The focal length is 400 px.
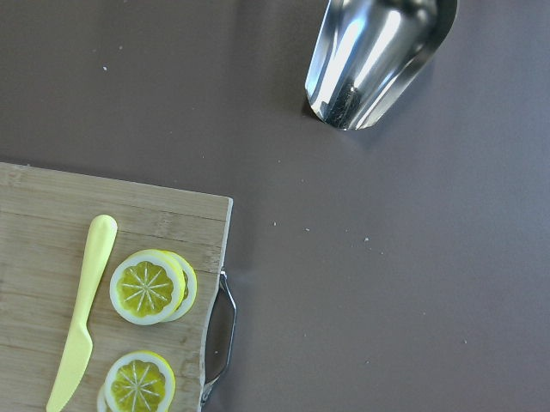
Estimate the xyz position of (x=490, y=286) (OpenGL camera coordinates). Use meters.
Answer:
(0.186, -0.071, -0.345)

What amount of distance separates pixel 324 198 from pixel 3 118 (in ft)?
0.98

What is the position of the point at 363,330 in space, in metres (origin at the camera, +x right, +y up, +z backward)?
(0.076, -0.109, -0.347)

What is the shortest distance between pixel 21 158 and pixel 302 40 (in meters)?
0.27

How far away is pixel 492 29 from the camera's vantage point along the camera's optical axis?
0.35m

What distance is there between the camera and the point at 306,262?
1.146ft

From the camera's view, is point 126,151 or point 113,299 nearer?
point 113,299

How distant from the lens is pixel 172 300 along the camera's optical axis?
0.32 m

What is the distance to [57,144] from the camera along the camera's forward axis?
357mm

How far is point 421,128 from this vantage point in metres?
0.35

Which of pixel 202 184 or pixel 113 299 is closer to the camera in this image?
pixel 113 299

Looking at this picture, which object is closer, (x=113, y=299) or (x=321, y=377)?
(x=113, y=299)

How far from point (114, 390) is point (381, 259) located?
247 mm

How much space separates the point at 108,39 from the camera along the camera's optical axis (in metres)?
0.36

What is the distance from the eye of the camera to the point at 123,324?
33.4 cm

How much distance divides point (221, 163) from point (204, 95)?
0.06 meters

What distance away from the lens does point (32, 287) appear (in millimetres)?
337

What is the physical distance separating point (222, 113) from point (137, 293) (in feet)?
0.56

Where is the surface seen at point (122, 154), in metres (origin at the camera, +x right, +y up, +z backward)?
(-0.137, 0.045, -0.355)

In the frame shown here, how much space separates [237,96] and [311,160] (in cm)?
8.7

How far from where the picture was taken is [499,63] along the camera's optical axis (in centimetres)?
34.9
